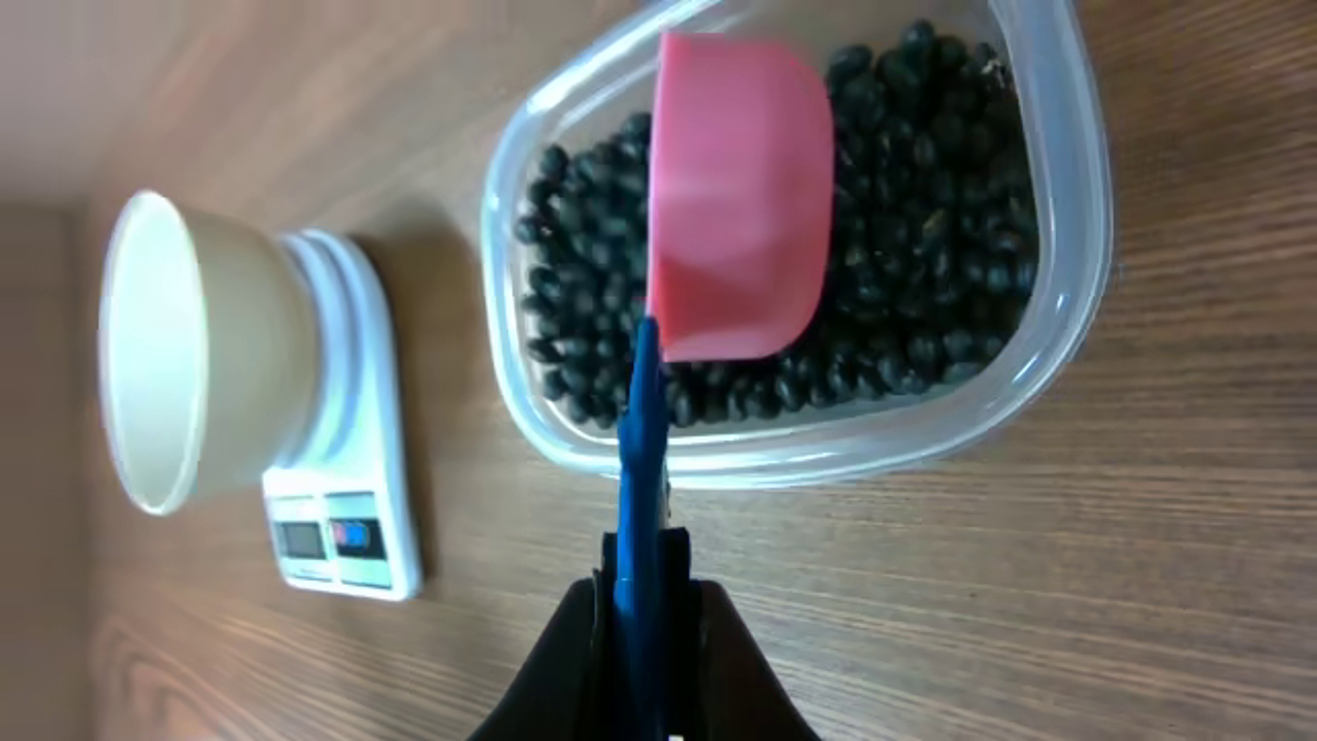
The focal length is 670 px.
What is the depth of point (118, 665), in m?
0.795
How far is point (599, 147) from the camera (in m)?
0.189
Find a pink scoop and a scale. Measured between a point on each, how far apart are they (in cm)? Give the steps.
Pink scoop: pixel (743, 112), depth ~ 12.2 cm
Scale: pixel (336, 484), depth ~ 38.6 cm
Offset in the image plane ~ 23.0 cm
Depth offset = 38.6 - 12.2 = 26.4 cm
Distance = sqrt(offset in the image plane**2 + depth offset**2) = sqrt(23.0**2 + 26.4**2) = 35.0 cm
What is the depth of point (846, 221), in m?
0.186
